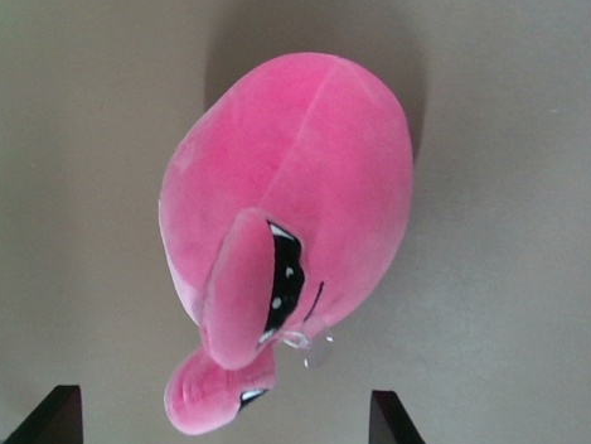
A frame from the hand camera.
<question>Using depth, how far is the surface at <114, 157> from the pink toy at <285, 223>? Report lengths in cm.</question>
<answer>~25.0 cm.</answer>
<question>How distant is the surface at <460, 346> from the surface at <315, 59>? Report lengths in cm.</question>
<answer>~23.7 cm.</answer>
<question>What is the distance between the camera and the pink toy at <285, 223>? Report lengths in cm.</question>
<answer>~22.1 cm.</answer>
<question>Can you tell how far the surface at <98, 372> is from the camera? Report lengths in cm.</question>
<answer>~55.9 cm.</answer>
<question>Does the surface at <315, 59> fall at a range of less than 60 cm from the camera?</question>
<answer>Yep.</answer>
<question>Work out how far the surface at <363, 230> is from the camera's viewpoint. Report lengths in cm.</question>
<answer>~24.8 cm.</answer>
